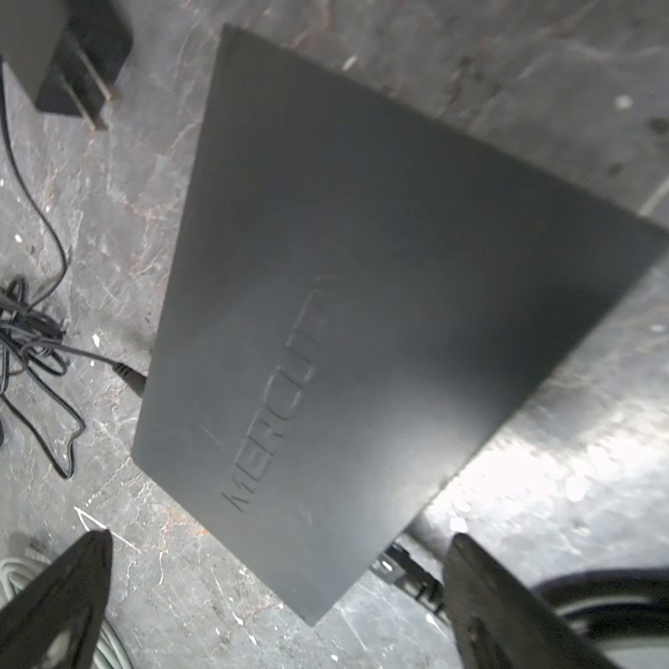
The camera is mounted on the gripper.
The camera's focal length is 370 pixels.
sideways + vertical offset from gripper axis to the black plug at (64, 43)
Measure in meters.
0.067 m to the left / 0.112 m up.
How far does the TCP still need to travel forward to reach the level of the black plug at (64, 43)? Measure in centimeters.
8.7 cm.
